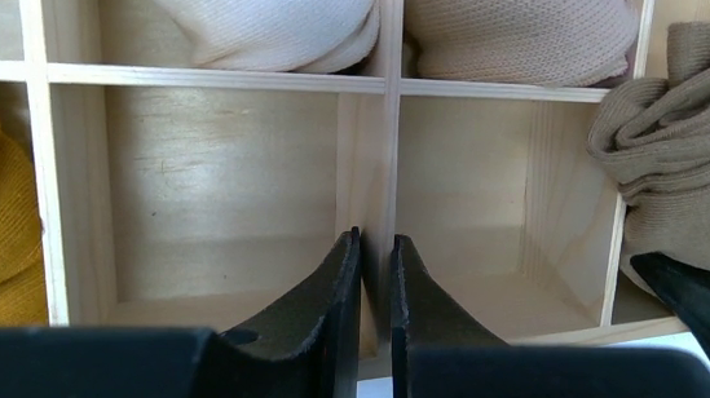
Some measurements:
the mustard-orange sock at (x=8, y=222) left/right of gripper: Left
